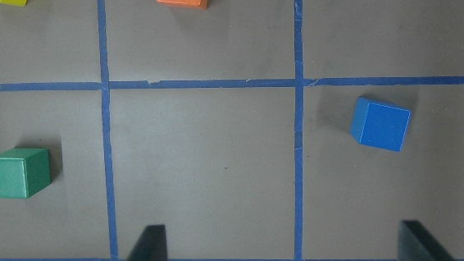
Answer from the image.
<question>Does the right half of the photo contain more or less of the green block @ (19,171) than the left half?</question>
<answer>less</answer>
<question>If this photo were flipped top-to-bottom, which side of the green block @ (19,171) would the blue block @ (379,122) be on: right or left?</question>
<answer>right</answer>
